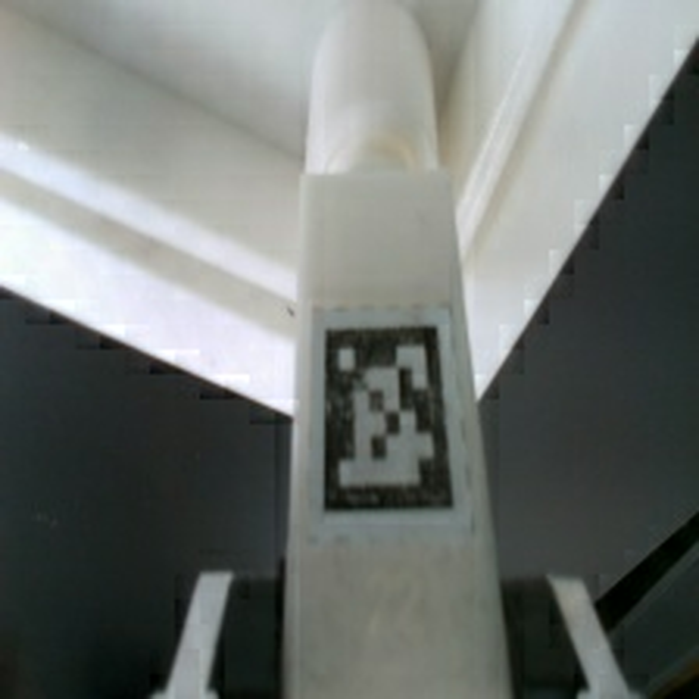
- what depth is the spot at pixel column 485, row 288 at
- around 13.1 cm
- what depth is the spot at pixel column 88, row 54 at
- around 12.8 cm
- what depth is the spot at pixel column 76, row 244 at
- around 12.3 cm
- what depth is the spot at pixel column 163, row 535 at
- around 25.2 cm
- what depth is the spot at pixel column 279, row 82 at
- around 13.4 cm
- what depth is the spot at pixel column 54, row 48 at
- around 12.5 cm
